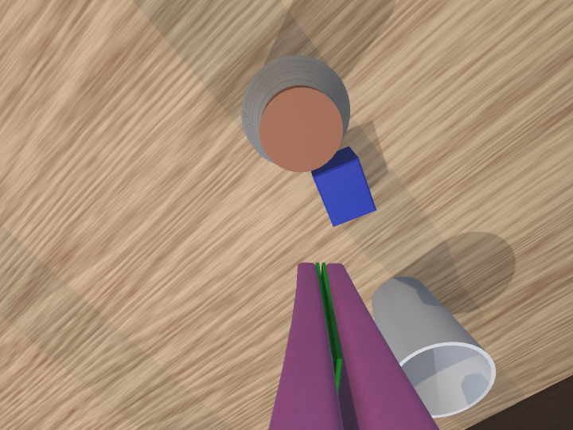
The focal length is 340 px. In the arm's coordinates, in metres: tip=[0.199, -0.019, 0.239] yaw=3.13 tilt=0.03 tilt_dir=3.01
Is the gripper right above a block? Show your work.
Block: pixel (344, 187)
Where the gripper would land: (294, 144)
Offset right in the picture ~ 0.033 m
Offset up in the picture ~ -0.021 m
Picture right, in the arm's axes = (cos(yaw), sin(yaw)) = (cos(3.13), sin(3.13)) = (-1.000, 0.012)
Picture up, in the arm's axes = (-sin(yaw), cos(yaw)) = (-0.012, -1.000)
Move = offset right * picture right + offset up * picture up = 0.033 * (-1.000, 0.012) + (-0.021) * (-0.012, -1.000) = (-0.033, 0.021) m
Target = tip + move = (0.199, -0.019) + (-0.033, 0.021) = (0.166, 0.002) m
Length of the move = sqrt((-0.033)**2 + 0.021**2) = 0.039 m
Lined up (within 0.02 m)? 0.039 >= 0.02, so no
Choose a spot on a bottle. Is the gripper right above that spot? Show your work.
Bottle: pixel (296, 112)
Where the gripper would land: (294, 144)
Offset right in the picture ~ -0.006 m
Offset up in the picture ~ 0.041 m
Picture right, in the arm's axes = (cos(yaw), sin(yaw)) = (cos(3.13), sin(3.13)) = (-1.000, 0.012)
Picture up, in the arm's axes = (-sin(yaw), cos(yaw)) = (-0.012, -1.000)
Move = offset right * picture right + offset up * picture up = -0.006 * (-1.000, 0.012) + 0.041 * (-0.012, -1.000) = (0.006, -0.041) m
Target = tip + move = (0.199, -0.019) + (0.006, -0.041) = (0.205, -0.060) m
Length of the move = sqrt(0.006**2 + (-0.041)**2) = 0.041 m
Lined up (within 0.02 m)? 0.041 >= 0.02, so no
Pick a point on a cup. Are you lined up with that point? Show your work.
Cup: pixel (427, 328)
Where the gripper would land: (294, 144)
Offset right in the picture ~ 0.093 m
Offset up in the picture ~ -0.112 m
Picture right, in the arm's axes = (cos(yaw), sin(yaw)) = (cos(3.13), sin(3.13)) = (-1.000, 0.012)
Picture up, in the arm's axes = (-sin(yaw), cos(yaw)) = (-0.012, -1.000)
Move = offset right * picture right + offset up * picture up = 0.093 * (-1.000, 0.012) + (-0.112) * (-0.012, -1.000) = (-0.092, 0.113) m
Target = tip + move = (0.199, -0.019) + (-0.092, 0.113) = (0.107, 0.094) m
Length of the move = sqrt((-0.092)**2 + 0.113**2) = 0.146 m
Lined up (within 0.02 m)? 0.146 >= 0.02, so no
